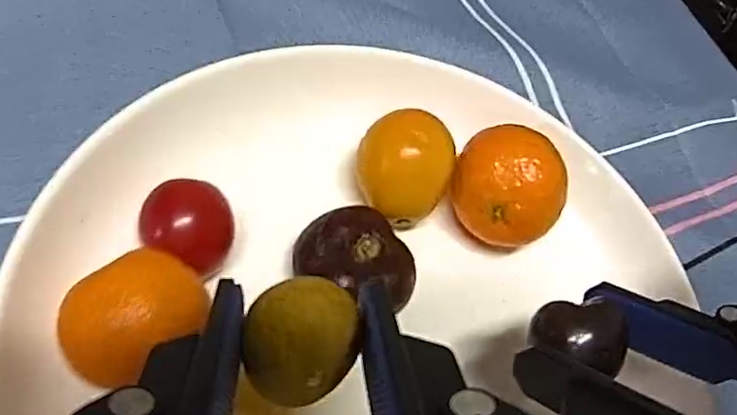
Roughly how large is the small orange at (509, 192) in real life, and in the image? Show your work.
Physical size ≈ 4.5 cm
Edges: (509, 124), (509, 247)
Apparent size = 247 − 124 = 123 px
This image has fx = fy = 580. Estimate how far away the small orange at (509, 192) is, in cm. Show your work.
Depth = focal length × physical size / apparent size = 580 × 4.5 / 123 = 21.2 cm
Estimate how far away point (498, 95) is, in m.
0.233
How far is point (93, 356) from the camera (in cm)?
13.8
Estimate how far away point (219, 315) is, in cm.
10.5
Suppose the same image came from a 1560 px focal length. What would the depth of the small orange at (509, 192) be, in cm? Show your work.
Depth = focal length × physical size / apparent size = 1560 × 4.5 / 123 = 57.1 cm
